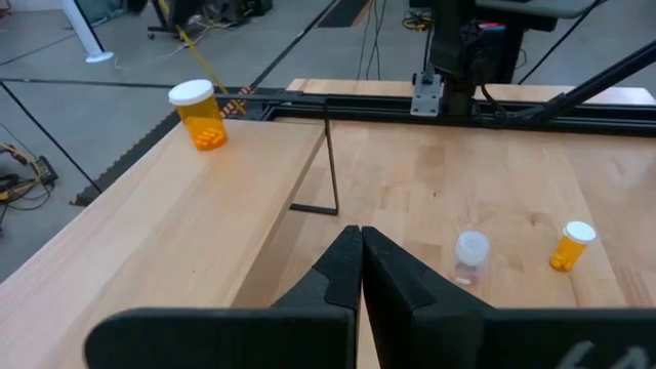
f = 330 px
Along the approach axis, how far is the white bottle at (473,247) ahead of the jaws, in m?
0.211 m
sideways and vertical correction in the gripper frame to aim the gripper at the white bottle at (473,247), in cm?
right: 13.9 cm; down: 12.3 cm
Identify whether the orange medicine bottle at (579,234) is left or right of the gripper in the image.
right
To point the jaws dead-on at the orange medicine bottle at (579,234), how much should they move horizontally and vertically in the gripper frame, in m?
right: 0.247 m; down: 0.106 m
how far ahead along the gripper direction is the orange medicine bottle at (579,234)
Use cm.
20.8 cm
